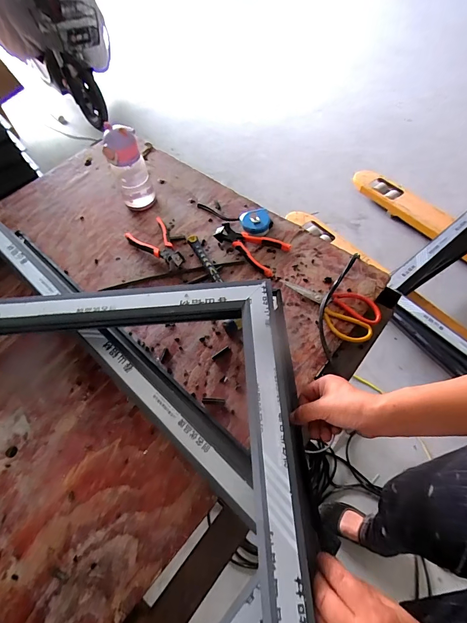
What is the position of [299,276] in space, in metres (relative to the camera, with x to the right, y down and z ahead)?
(0.141, -0.074, 0.693)

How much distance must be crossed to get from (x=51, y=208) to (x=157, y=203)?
281 millimetres

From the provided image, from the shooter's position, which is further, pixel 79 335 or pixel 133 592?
pixel 79 335

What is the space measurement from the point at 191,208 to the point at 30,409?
554 millimetres

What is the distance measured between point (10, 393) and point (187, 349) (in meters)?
0.335

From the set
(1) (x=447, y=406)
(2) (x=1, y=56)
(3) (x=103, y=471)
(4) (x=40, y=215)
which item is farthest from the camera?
(2) (x=1, y=56)

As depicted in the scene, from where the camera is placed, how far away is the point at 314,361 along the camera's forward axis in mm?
590

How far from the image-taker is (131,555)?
466mm

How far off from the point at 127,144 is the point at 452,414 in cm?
73.3

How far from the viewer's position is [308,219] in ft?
5.763

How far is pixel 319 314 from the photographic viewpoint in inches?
25.22

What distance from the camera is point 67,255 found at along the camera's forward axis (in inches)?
29.64

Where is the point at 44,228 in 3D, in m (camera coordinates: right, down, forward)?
(-0.461, -0.203, 0.798)

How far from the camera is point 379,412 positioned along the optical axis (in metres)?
0.386

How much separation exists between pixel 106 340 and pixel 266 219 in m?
0.435

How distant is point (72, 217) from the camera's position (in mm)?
822

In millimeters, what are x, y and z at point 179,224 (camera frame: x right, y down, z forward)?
(-131, -211, 792)

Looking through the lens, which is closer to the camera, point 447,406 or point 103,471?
point 447,406

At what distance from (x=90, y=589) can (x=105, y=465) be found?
0.509ft

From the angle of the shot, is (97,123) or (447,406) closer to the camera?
(447,406)

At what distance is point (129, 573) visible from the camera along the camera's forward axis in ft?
1.495

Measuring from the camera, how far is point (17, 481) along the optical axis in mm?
522

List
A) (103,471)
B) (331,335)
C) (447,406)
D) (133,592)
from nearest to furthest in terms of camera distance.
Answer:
(447,406) → (133,592) → (103,471) → (331,335)
